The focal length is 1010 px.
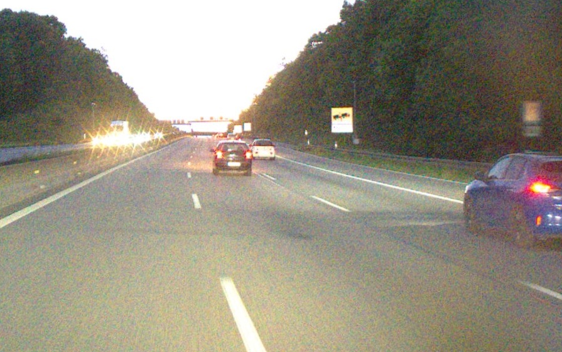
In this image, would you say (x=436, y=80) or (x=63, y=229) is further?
(x=436, y=80)

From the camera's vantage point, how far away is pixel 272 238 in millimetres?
16338

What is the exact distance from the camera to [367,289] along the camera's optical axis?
10.8 m

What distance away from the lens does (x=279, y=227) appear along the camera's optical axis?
60.4 feet

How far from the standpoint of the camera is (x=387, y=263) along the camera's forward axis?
13.2 meters

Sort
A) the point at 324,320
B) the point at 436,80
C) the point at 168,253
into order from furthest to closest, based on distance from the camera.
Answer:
the point at 436,80 > the point at 168,253 > the point at 324,320

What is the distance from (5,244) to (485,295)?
7117mm

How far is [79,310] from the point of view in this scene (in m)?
9.03

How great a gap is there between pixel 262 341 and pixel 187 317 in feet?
4.09

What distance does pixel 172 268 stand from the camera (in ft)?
39.9

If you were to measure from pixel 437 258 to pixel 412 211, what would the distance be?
8.94 m

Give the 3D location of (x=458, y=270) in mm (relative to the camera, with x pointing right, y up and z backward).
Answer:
(2176, -1110, -12773)

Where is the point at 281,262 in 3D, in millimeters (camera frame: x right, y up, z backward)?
(-4, -1057, -13096)

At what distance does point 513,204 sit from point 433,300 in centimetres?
673

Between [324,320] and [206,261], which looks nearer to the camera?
[324,320]

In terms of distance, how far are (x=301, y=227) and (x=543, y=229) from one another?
4667 mm

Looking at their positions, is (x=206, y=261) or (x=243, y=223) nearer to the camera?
(x=206, y=261)

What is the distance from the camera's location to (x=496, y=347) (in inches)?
314

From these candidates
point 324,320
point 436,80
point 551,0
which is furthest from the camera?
point 436,80

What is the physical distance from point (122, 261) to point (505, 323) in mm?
5432

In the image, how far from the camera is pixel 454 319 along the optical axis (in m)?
9.19

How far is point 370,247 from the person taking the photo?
49.9 ft

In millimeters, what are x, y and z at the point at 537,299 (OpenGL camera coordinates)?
(2599, -1189, -10584)
